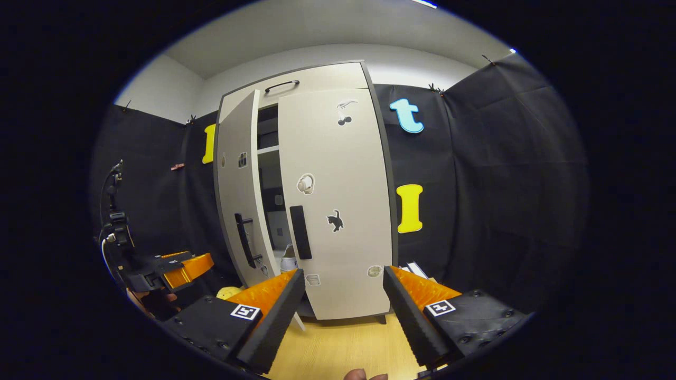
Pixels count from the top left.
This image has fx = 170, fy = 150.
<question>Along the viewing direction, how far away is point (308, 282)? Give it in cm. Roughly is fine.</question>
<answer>41 cm</answer>
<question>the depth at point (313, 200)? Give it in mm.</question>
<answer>405 mm</answer>
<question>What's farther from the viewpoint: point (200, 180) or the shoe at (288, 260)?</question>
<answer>point (200, 180)</answer>
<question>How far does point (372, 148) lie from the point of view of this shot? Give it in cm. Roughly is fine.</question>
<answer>40 cm</answer>
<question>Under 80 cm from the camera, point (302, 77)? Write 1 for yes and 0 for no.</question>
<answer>1</answer>
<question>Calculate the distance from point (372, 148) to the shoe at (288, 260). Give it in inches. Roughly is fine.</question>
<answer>18 in</answer>
